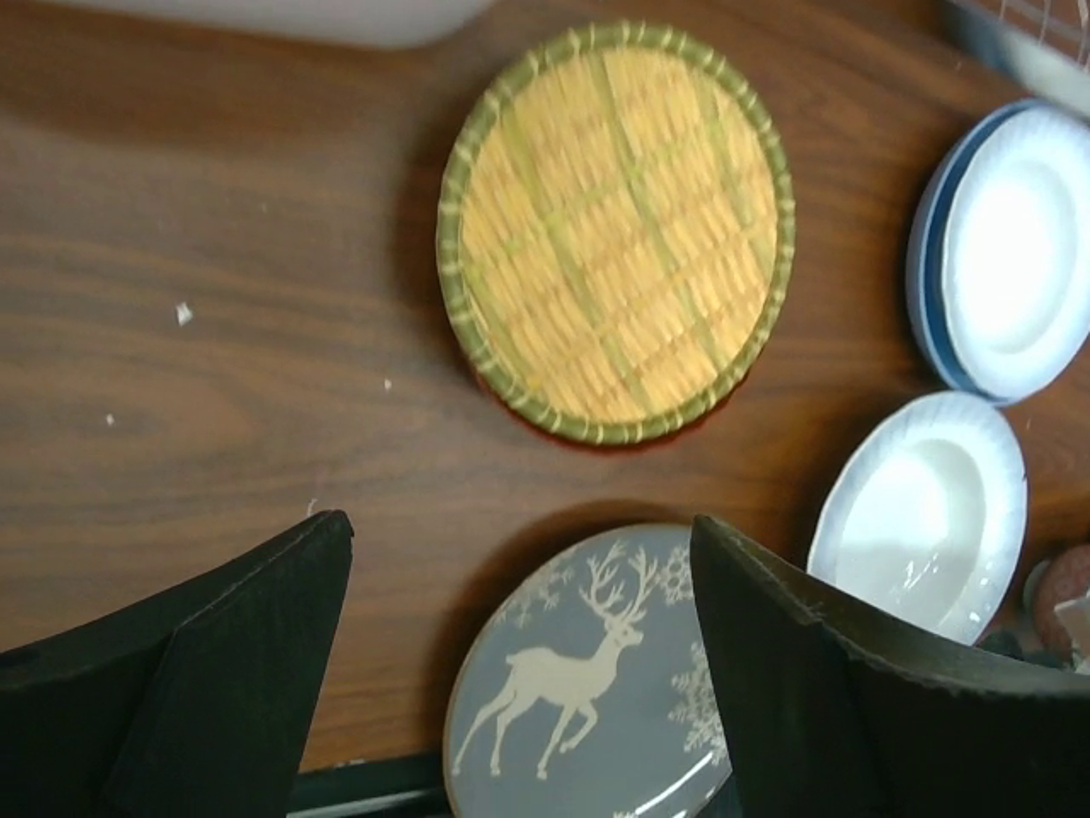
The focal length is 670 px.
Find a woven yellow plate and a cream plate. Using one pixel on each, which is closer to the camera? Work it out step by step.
Woven yellow plate: at (619, 205), depth ≈ 29.7 cm
Cream plate: at (1015, 259), depth ≈ 44.8 cm
Depths: 29.7 < 44.8
Closer: woven yellow plate
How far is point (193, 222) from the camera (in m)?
0.261
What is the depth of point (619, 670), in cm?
38.5
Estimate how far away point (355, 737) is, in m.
0.330
